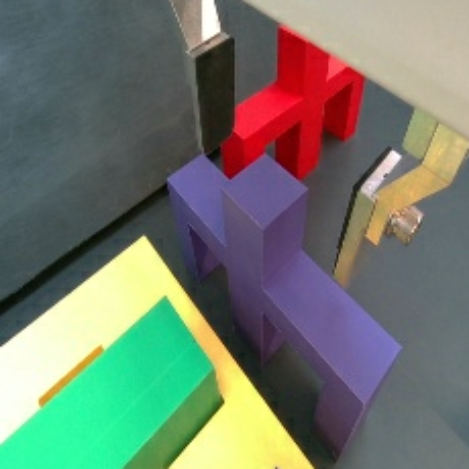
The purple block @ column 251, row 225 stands 10.0 cm high.
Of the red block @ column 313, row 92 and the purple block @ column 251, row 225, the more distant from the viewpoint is the red block.
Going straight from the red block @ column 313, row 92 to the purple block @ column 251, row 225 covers 15.3 cm.
